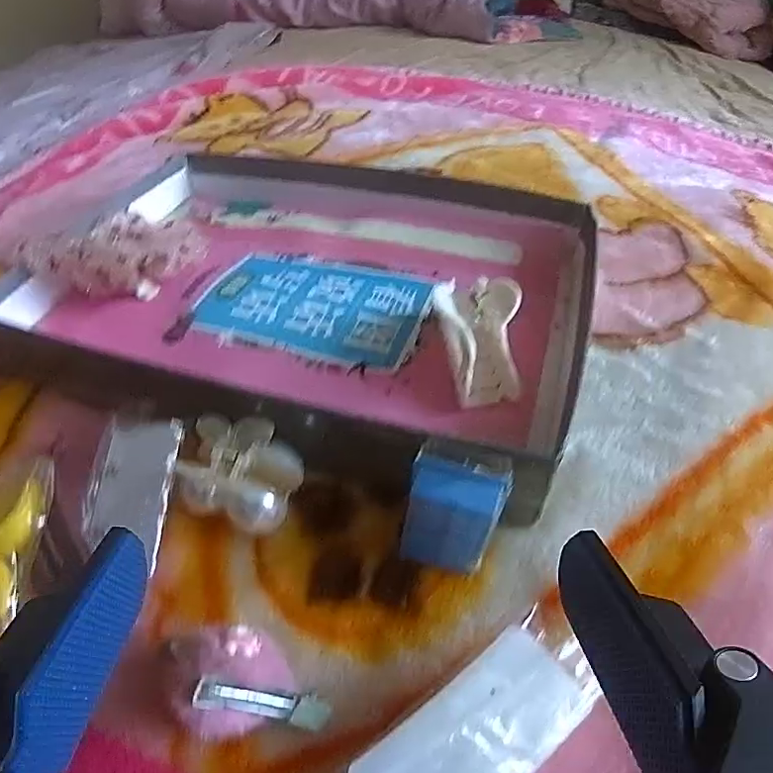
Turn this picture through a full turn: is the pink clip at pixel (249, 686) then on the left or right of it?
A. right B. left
B. left
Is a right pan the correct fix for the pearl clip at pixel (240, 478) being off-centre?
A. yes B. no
B. no
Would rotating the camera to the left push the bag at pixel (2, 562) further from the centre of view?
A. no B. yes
A. no
